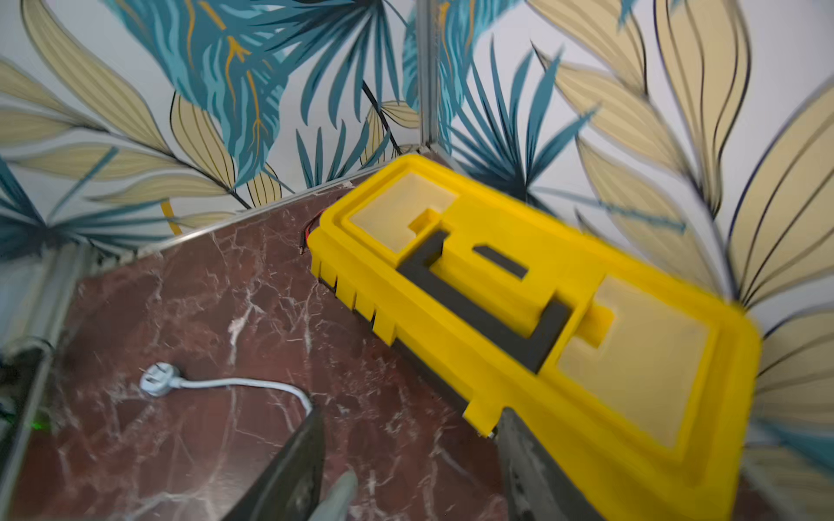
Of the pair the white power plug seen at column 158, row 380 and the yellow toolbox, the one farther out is the white power plug.
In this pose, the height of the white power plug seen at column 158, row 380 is 2.0 cm.
